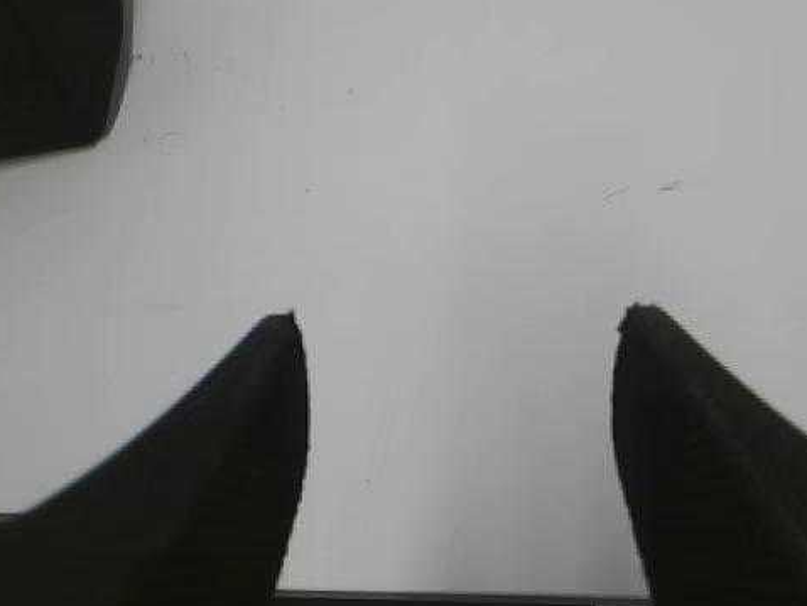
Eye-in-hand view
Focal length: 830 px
Q: If we only count the gripper's forward direction, how far is the bag at (x=14, y=2) from the fingertips?
A: around 261 mm
Q: how much do we shift the wrist sideways to center the fingers on the bag at (x=14, y=2)
A: left: 184 mm
